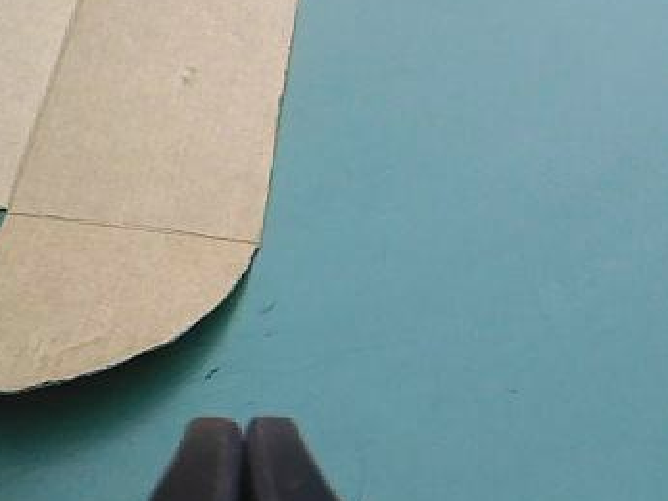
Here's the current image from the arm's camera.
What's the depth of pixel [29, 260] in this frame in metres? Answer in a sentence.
The range from the camera to pixel [29, 260] is 0.34 m.
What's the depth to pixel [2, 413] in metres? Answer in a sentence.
The distance between the lens and pixel [2, 413] is 0.31 m.
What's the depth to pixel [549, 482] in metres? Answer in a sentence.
Measured from the camera, pixel [549, 482] is 0.32 m away.
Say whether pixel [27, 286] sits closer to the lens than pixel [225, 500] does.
No
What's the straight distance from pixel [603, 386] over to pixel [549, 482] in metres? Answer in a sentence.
In the real scene, pixel [603, 386] and pixel [549, 482] are separated by 0.04 m, point to point.
